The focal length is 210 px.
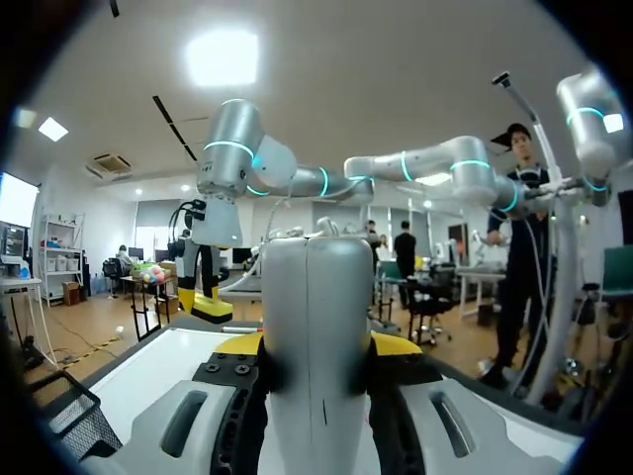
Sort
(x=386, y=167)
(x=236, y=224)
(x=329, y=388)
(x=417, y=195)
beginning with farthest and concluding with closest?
1. (x=417, y=195)
2. (x=386, y=167)
3. (x=236, y=224)
4. (x=329, y=388)

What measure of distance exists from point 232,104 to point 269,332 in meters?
0.405

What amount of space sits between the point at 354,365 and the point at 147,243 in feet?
18.505

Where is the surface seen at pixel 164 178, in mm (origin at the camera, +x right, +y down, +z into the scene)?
(-3235, -1370, 3269)

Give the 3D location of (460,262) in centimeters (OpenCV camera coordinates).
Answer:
(366.4, 46.7, 465.8)

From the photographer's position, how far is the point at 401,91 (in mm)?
1646

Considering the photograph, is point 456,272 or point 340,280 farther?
point 456,272

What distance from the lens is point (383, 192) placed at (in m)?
4.618

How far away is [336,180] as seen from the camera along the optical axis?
614 millimetres

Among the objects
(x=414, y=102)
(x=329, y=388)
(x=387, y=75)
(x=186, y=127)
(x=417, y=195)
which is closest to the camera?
(x=329, y=388)

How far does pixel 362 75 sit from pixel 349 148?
1.497 m

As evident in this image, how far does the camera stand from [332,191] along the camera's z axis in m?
0.615

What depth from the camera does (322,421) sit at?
0.069 meters

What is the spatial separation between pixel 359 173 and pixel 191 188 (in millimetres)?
4550

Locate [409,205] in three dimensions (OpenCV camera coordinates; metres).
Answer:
(2.144, -0.965, 4.717)

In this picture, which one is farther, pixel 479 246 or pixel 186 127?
pixel 479 246

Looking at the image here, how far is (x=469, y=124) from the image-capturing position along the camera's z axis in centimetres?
189.2

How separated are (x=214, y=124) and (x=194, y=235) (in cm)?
21.1

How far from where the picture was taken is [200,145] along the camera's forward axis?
100.40 inches

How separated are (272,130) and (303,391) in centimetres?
293.7

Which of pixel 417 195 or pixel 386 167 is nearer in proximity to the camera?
pixel 386 167

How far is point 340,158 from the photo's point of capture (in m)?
3.337

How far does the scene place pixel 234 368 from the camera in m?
0.066
